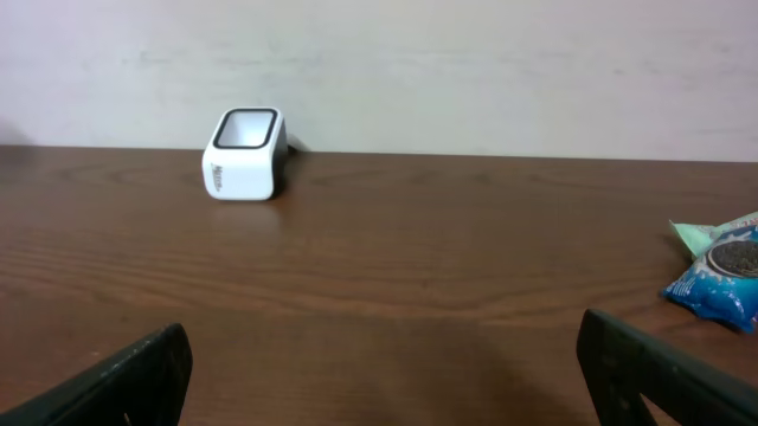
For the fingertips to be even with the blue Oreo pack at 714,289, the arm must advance nineteen centimetres.
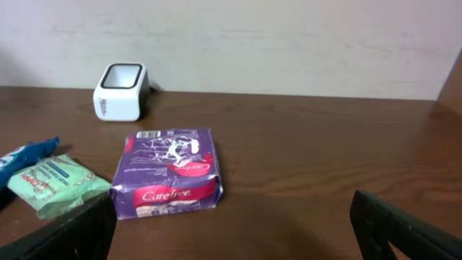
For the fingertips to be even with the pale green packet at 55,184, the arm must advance sixteen centimetres.
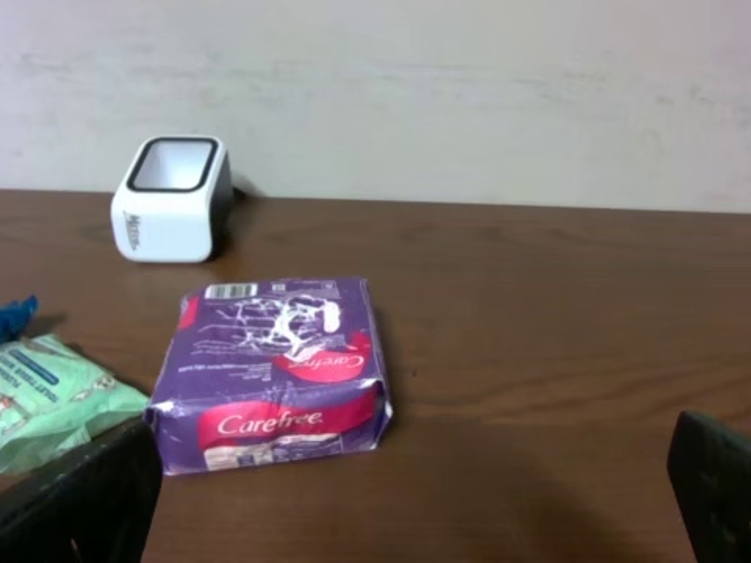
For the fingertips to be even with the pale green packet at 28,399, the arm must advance sixteen centimetres.
